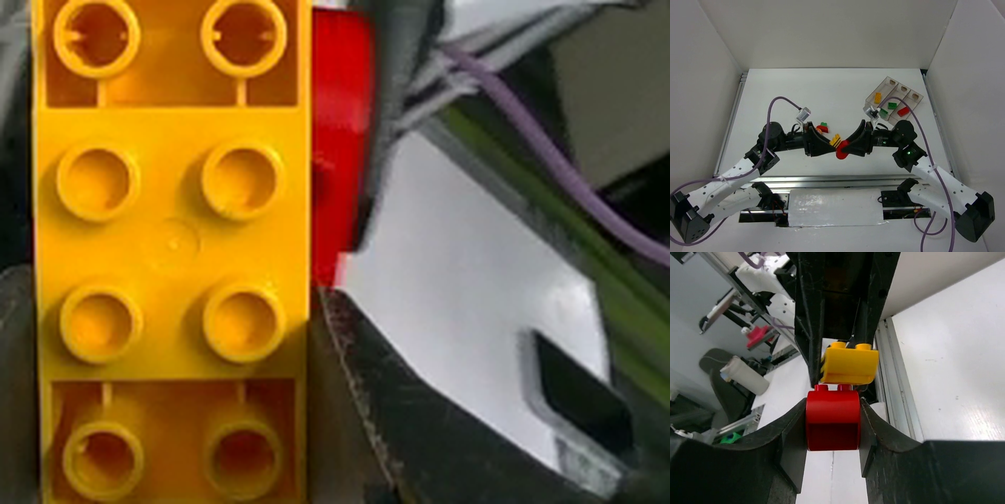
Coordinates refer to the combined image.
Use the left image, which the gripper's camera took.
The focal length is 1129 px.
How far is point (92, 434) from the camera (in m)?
0.14
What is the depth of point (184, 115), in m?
0.13
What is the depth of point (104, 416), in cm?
13.5
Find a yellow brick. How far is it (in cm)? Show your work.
Position in the image: (173, 204)
Opposite edges: (36, 239), (311, 236)
Apparent size = sqrt((311 - 36)^2 + (239 - 236)^2) = 275 px
True size ≈ 3.3 cm
Distance = focal length * true size / apparent size = 1129 * 3.3 / 275 = 13.5 cm
